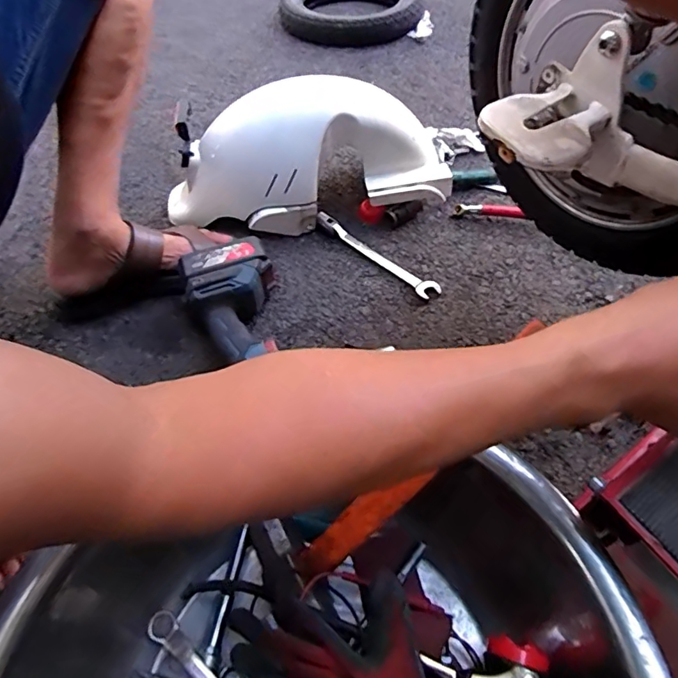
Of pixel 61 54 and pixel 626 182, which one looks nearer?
pixel 626 182

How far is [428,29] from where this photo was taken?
1.138 meters

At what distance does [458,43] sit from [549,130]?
97.0 centimetres

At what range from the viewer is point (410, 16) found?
3.736 feet

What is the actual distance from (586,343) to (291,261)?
1.752 ft

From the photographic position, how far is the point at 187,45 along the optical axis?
118.0 cm

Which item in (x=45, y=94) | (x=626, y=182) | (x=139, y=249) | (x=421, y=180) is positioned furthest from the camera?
(x=421, y=180)

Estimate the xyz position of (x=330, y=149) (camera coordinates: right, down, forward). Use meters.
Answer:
(-0.012, -0.265, 0.689)

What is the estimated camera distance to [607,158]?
39.8cm

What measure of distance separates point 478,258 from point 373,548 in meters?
0.424

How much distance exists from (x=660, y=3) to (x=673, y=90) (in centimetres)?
16.3

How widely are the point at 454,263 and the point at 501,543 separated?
0.389 metres

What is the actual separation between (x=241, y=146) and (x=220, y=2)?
846 mm

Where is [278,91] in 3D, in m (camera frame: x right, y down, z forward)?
(-0.085, -0.348, 0.687)

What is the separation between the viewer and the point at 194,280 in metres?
0.615

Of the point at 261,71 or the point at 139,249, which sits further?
the point at 261,71

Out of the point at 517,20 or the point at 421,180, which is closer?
the point at 517,20

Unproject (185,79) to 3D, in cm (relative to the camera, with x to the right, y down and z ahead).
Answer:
(-33.0, -56.1, 105.8)

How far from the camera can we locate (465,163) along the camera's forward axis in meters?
0.858

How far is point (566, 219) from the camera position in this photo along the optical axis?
55.8 centimetres

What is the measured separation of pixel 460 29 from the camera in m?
1.178

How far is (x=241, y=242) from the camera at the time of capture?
64.7cm

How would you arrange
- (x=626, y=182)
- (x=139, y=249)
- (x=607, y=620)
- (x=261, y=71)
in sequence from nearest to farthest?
(x=607, y=620) → (x=626, y=182) → (x=139, y=249) → (x=261, y=71)
